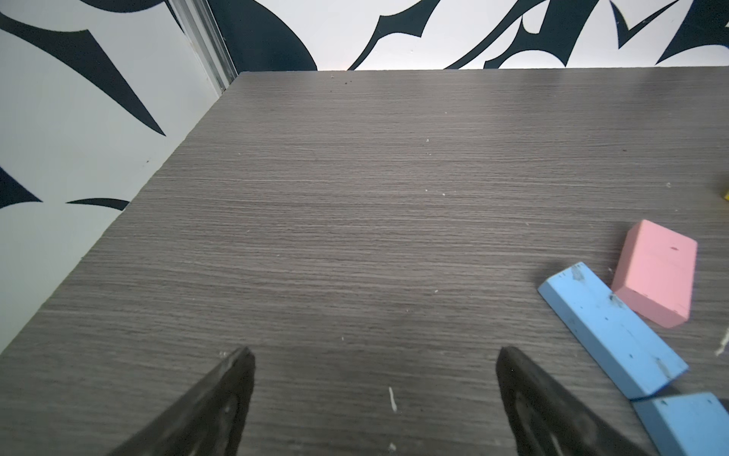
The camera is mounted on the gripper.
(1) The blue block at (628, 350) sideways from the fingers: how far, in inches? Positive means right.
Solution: 5.2
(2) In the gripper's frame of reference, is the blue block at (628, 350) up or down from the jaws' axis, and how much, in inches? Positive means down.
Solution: 1.0
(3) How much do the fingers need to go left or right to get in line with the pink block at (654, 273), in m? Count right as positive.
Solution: 0.170
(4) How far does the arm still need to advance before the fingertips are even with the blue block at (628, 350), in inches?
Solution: 1.0
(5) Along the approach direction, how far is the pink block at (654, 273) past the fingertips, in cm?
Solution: 6.0
